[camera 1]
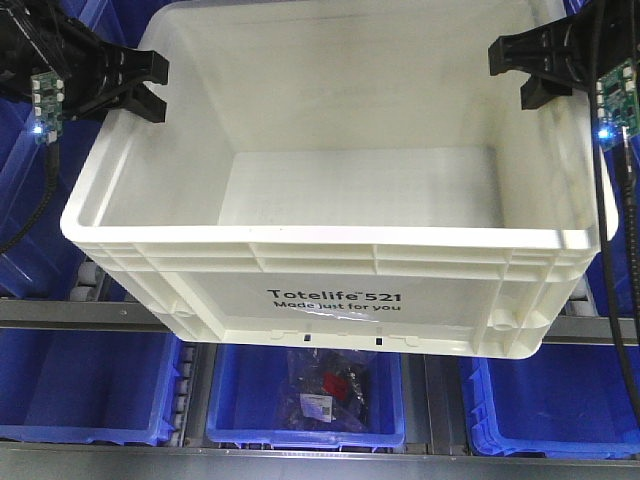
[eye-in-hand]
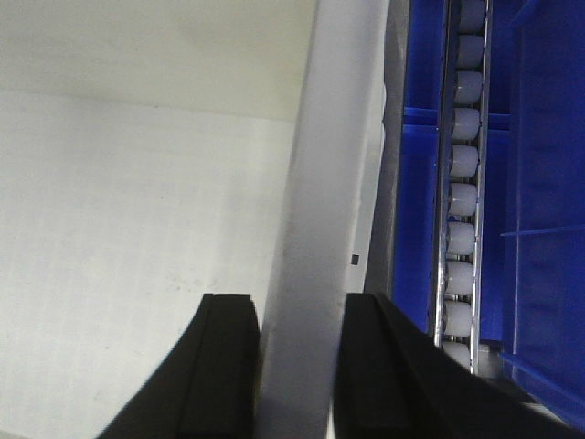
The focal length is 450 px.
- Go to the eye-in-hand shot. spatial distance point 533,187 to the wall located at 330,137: 12.4 inches
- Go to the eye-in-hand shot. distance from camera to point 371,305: 4.2 inches
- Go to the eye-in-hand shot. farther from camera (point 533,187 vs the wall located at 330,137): Point 533,187
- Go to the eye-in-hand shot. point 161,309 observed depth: 12.9 inches
